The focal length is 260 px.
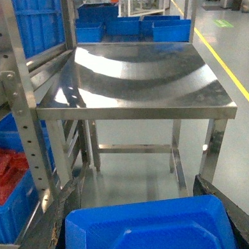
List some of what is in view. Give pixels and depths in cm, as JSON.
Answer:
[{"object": "rack post", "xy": [19, 106], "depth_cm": 65.5}]

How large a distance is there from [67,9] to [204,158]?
33.47 inches

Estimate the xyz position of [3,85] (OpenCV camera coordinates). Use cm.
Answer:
(-29.4, -9.5, 61.8)

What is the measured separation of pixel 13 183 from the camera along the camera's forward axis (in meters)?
0.99

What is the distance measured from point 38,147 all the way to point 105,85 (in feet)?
0.94

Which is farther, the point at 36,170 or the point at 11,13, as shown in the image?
the point at 36,170

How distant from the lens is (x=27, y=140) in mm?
720

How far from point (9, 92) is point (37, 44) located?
1.440ft

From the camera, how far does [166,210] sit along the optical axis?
6.7 cm

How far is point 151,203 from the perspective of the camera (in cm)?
7.0

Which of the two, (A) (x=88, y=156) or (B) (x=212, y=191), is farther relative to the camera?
(A) (x=88, y=156)

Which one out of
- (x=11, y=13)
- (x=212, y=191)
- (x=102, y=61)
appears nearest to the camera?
(x=212, y=191)

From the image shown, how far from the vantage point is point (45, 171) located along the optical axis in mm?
793

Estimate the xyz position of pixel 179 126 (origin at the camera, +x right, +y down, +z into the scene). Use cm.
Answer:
(30.2, 1.4, 143.1)

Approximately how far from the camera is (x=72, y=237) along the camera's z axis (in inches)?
2.68

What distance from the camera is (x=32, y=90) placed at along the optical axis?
682mm

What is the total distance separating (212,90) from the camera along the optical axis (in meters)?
0.78
